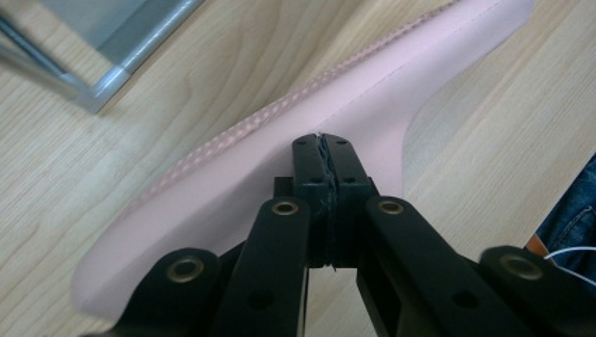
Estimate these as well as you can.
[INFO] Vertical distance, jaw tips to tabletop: 10.0 cm
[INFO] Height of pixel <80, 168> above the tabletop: 0.0 cm
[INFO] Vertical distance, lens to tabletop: 20.6 cm
